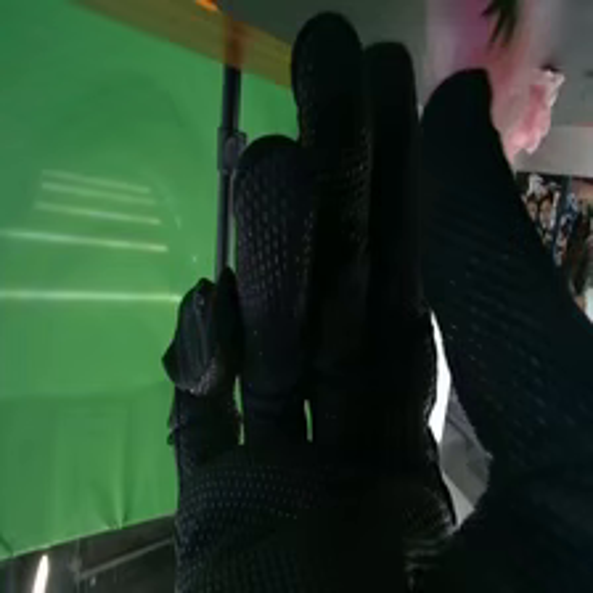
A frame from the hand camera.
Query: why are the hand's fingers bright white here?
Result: They aren't white, the fingers are black.
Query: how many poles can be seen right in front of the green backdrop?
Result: There is one pole in front of it.
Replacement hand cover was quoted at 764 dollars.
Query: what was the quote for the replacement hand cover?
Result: It was quoted at 764 dollars.
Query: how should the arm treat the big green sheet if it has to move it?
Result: gently, without creasing it
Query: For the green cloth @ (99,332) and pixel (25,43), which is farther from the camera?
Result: The green cloth @ (99,332)
